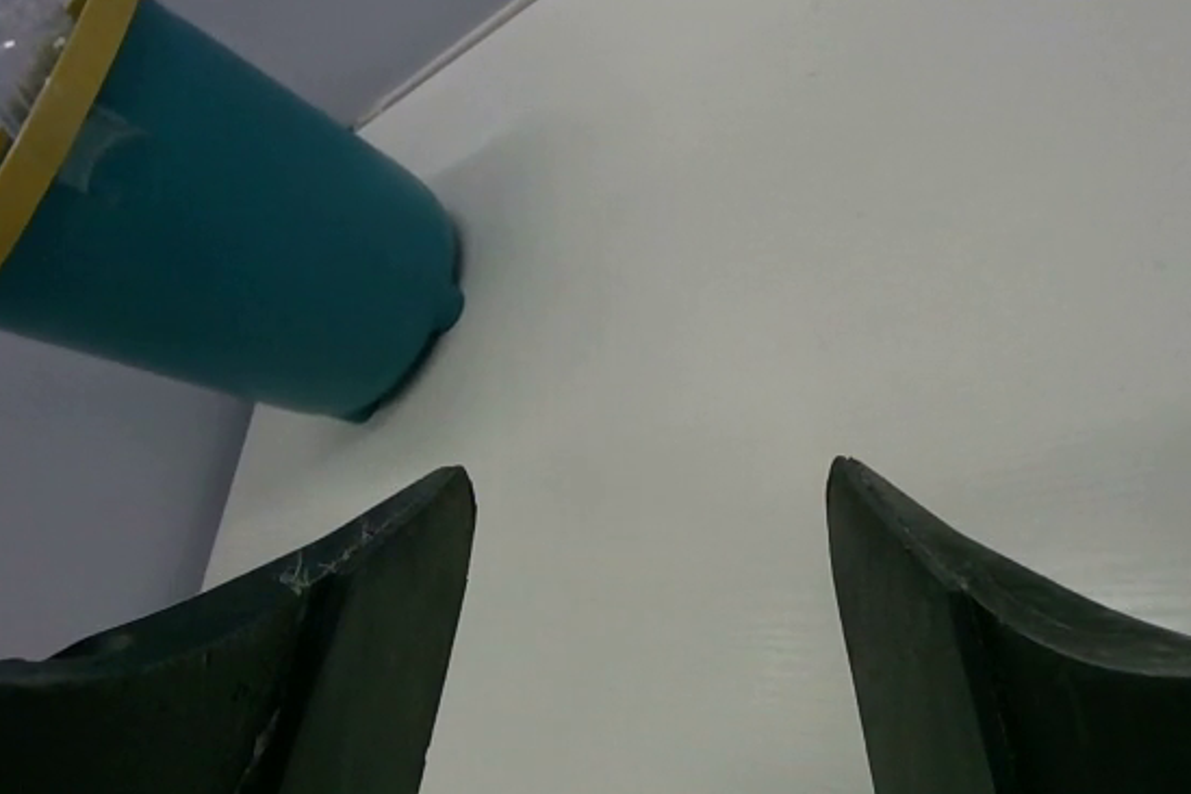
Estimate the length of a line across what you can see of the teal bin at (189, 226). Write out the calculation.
Actual size ≈ 27.3 cm
Opposite edges: (26, 120), (390, 394)
Size in pixels = √((390 - 26)² + (394 - 120)²) = 456 px
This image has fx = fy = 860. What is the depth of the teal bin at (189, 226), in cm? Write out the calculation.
Distance = focal length × actual size / size in pixels = 860 × 27.3 / 456 = 51.5 cm
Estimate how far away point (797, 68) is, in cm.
48.0
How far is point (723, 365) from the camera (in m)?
0.431
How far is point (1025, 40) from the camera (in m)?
0.383
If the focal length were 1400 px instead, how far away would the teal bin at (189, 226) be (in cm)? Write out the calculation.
Distance = focal length × actual size / size in pixels = 1400 × 27.3 / 456 = 83.8 cm
